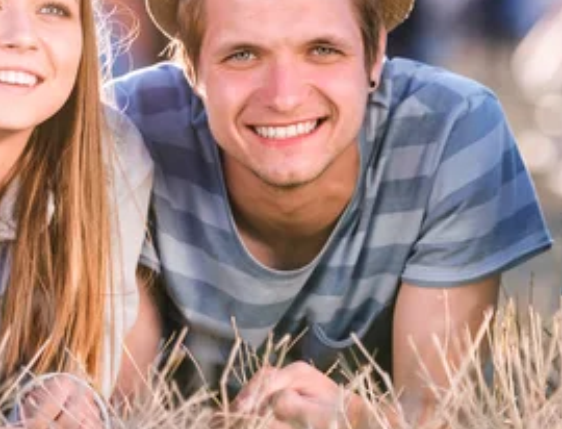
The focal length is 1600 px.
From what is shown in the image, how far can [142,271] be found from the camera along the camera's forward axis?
126 inches

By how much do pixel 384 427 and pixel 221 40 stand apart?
90cm

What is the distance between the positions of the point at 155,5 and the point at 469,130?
67 cm

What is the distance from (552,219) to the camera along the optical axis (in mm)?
5590

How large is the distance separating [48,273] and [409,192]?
718mm

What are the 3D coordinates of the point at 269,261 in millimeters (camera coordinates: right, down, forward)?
(-23, 93, 3186)

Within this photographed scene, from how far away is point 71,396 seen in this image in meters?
2.63

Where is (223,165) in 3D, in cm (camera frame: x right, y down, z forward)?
(-11, -10, 314)

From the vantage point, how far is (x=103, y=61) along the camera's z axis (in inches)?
129

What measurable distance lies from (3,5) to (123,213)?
0.46m

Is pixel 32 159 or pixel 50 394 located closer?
pixel 50 394

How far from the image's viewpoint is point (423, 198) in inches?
122

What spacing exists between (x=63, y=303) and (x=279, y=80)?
0.56m

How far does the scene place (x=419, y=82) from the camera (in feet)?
10.6

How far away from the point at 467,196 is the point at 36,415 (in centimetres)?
104

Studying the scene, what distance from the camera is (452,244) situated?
3087 mm

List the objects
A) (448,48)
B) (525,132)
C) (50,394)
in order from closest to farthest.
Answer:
(50,394), (525,132), (448,48)

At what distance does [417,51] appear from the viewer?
7.37 m

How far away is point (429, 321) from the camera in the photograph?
3.05m

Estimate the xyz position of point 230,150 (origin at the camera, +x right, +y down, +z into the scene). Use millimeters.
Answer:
(-94, -117, 2938)

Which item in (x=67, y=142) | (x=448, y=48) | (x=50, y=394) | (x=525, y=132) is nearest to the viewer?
(x=50, y=394)

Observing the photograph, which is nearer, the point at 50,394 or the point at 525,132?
the point at 50,394
